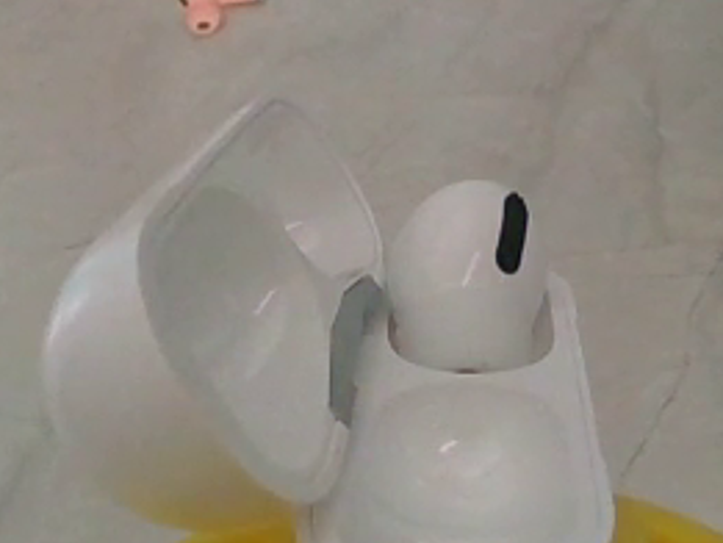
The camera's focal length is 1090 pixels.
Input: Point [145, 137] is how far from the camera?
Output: 15 in
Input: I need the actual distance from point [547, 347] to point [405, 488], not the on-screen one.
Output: 1 in
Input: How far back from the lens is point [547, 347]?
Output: 4 in
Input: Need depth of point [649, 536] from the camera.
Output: 3 in
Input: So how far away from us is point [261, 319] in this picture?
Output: 3 in
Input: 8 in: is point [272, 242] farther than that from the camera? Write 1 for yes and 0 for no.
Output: 0
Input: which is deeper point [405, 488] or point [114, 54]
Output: point [114, 54]
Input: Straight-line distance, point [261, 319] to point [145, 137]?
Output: 12 in
